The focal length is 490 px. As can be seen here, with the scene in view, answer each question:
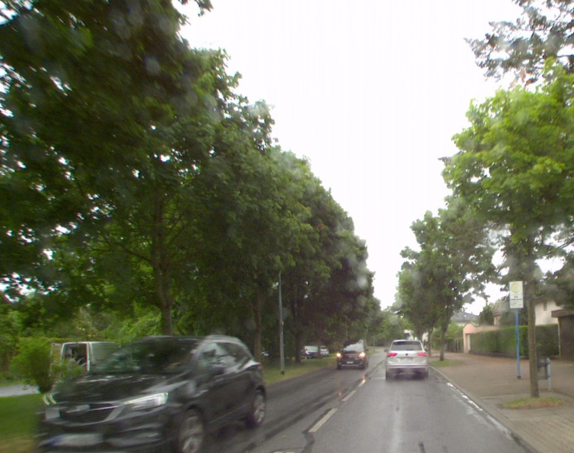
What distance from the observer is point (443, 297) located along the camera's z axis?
33426 mm

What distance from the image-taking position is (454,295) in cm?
3128

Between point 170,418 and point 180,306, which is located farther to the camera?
point 180,306

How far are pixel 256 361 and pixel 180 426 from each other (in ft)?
9.17

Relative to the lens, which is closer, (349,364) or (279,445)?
(279,445)

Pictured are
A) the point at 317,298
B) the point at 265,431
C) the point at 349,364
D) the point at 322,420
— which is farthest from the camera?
the point at 317,298

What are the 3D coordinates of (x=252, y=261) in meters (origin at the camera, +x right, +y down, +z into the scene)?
(-1.35, 1.57, 22.45)

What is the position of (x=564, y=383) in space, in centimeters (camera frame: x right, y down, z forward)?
(769, 416, 1197)

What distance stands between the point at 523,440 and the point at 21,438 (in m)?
7.70

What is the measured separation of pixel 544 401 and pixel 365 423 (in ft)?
13.4

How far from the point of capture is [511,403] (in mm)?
9533

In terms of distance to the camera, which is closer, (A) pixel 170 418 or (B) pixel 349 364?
(A) pixel 170 418

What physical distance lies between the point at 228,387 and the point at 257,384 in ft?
3.98

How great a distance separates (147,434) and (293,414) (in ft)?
13.9

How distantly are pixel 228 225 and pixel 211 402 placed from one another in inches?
331

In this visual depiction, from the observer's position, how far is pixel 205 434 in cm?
666

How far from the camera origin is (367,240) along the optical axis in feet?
125

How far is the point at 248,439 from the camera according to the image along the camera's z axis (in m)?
7.46

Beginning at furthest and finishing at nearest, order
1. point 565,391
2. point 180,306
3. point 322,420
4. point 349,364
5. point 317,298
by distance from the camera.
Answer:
point 317,298 > point 349,364 > point 180,306 > point 565,391 > point 322,420

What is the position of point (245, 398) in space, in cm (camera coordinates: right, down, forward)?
(-68, 277, 802)

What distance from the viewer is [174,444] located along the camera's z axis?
21.1 feet

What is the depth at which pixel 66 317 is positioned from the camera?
1585cm

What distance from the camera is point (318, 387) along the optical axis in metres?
16.1
